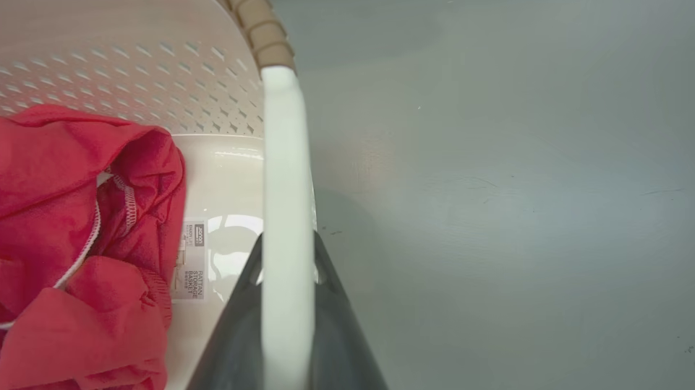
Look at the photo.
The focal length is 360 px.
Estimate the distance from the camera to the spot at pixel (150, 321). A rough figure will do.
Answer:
178mm
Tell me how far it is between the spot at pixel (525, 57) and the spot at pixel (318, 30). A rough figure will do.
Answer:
172mm
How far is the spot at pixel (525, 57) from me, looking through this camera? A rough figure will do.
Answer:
313mm
